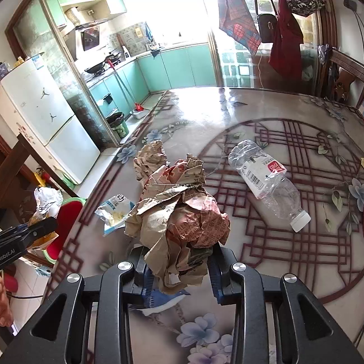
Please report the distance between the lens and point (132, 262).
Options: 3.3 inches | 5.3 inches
3.3 inches

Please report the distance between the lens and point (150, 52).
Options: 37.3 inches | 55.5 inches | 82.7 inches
82.7 inches

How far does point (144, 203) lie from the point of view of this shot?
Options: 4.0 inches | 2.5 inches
4.0 inches

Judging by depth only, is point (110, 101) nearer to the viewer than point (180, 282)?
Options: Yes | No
No

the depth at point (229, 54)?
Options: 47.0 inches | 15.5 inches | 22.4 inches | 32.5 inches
32.5 inches

